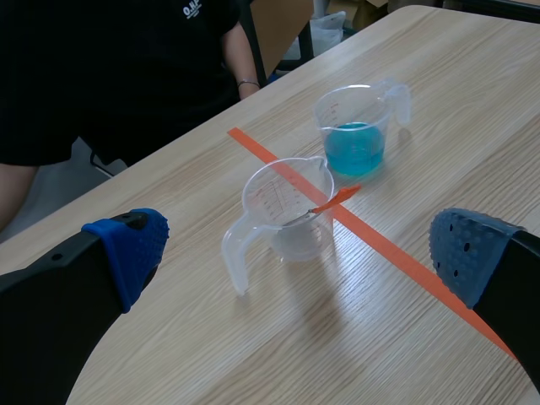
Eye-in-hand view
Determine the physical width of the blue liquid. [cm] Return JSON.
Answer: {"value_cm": 7.0}
